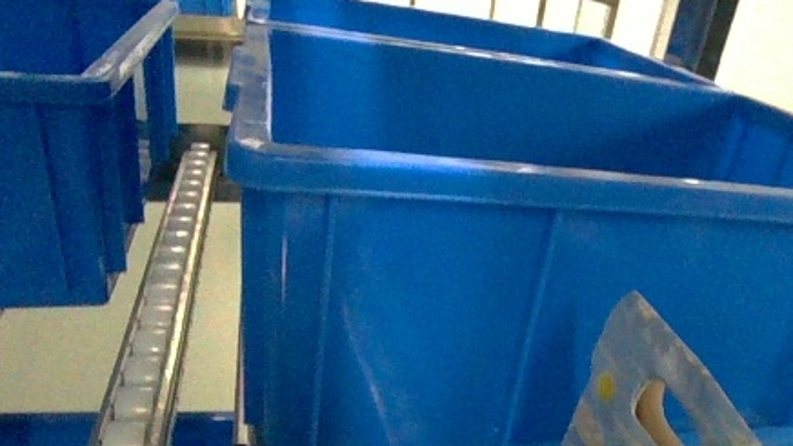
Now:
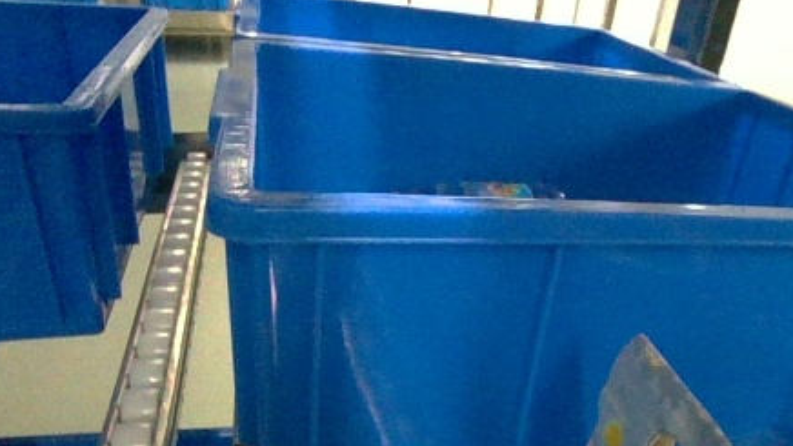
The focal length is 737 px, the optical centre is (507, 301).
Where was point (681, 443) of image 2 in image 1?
[670, 385]
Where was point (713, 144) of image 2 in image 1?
[707, 147]
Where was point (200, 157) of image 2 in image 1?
[203, 148]
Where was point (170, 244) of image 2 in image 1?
[173, 227]
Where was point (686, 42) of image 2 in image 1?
[682, 53]
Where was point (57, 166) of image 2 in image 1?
[71, 136]
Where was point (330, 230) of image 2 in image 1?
[343, 182]
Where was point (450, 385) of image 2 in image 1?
[449, 344]
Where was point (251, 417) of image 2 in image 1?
[258, 368]
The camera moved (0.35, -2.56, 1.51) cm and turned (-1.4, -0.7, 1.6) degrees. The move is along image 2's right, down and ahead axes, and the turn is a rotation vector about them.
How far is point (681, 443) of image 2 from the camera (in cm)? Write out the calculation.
Match in image 1: (670, 385)
Lens distortion: small
With the camera's turn undone = (670, 385) rotated by (1.4, 0.7, -1.6) degrees = (681, 362)
Shift in y = 362 - 443 = -81 px
Pixels from centre = 362 - 301 = 61 px
Depth = (focal length * move down - pixels from centre * move ahead) / shift = (737 * (-2.56) - 61 * 1.51) / (-81) = (-1886.72 - 92.11) / (-81) = -1978.83 / (-81) = 24.4 cm
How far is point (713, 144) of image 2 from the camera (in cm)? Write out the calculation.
Match in image 1: (707, 147)
Lens distortion: small
With the camera's turn undone = (707, 147) rotated by (1.4, 0.7, -1.6) degrees = (713, 122)
Shift in y = 122 - 144 = -22 px
Pixels from centre = 122 - 301 = -179 px
Depth = (focal length * move down - pixels from centre * move ahead) / shift = (737 * (-2.56) - (-179) * 1.51) / (-22) = (-1886.72 - (-270.29)) / (-22) = -1616.43 / (-22) = 73.5 cm
